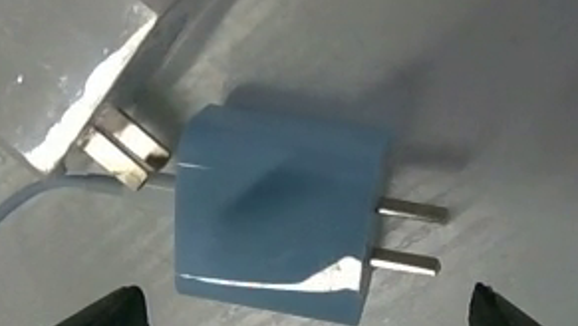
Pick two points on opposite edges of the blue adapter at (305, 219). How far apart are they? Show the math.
Real span: about 4.3 cm
Edges: (292, 312), (321, 119)
Span in the image = sqrt((321 - 292)^2 + (312 - 119)^2) = 195 px
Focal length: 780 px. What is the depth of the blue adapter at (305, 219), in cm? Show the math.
Depth = focal length * real span / span in the image = 780 * 4.3 / 195 = 17.2 cm
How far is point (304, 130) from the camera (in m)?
0.166
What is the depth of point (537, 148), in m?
0.174
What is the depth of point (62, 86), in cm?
16.0
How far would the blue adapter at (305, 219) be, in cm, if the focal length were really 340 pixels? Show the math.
Depth = focal length * real span / span in the image = 340 * 4.3 / 195 = 7.5 cm
